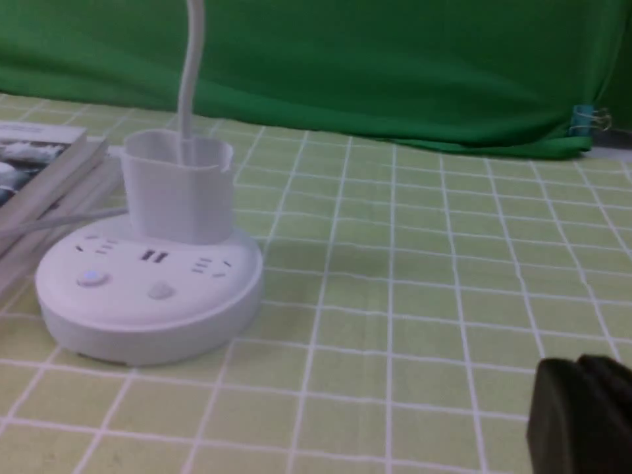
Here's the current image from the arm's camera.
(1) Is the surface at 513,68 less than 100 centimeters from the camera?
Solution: yep
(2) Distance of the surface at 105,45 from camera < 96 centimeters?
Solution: yep
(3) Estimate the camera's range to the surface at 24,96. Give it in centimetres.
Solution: approx. 65.3 centimeters
